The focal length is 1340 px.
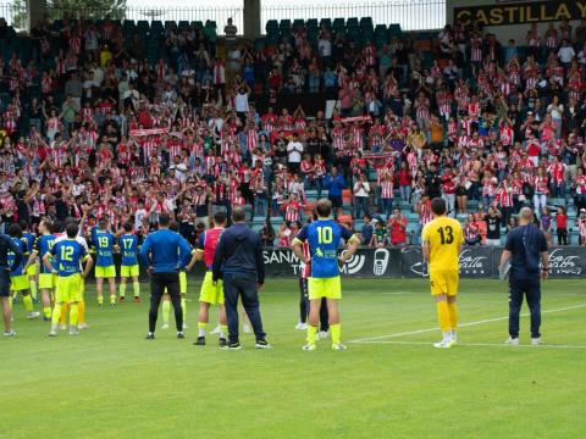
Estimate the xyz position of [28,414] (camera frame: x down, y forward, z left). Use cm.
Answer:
(190, 1306, 257)

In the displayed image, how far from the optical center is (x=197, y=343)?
20.1 meters

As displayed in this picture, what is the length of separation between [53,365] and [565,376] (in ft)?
22.0

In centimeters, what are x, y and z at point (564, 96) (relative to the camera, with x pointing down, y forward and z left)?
(-420, 4558, -929)

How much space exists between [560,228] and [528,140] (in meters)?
4.26

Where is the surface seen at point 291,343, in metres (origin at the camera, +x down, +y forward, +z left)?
(1.86, 20.11, 0.03)

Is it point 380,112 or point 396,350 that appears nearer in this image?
point 396,350

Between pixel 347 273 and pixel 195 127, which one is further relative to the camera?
pixel 195 127

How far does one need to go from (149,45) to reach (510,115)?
16464 millimetres

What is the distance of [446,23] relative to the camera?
5266cm

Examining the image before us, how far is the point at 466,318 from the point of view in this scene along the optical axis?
24.8 metres

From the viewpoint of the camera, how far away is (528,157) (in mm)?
41735

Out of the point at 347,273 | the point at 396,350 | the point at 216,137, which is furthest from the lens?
the point at 216,137

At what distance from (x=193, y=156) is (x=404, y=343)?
27375 mm

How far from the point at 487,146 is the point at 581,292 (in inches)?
490

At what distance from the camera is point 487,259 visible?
38.5 meters

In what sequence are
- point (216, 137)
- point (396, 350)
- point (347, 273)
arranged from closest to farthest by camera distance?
point (396, 350) → point (347, 273) → point (216, 137)

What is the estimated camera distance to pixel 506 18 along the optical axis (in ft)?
168

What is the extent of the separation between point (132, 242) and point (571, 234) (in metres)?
14.2

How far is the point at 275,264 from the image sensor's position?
40544 mm

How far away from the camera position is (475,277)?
127ft

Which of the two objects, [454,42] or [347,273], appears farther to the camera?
[454,42]

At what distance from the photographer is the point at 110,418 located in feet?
41.4
